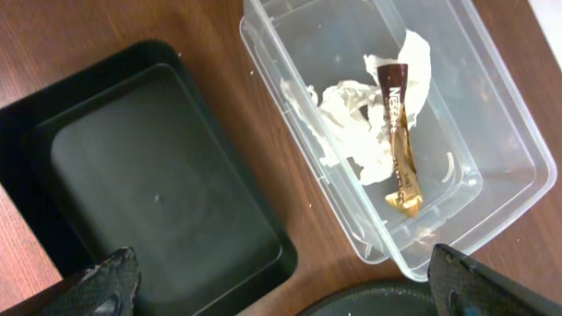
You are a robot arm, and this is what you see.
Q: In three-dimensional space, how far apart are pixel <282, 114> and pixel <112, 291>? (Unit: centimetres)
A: 28 centimeters
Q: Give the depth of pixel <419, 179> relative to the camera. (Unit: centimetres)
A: 36 centimeters
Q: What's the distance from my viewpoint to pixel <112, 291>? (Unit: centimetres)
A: 8 centimeters
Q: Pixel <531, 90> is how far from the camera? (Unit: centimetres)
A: 40 centimeters
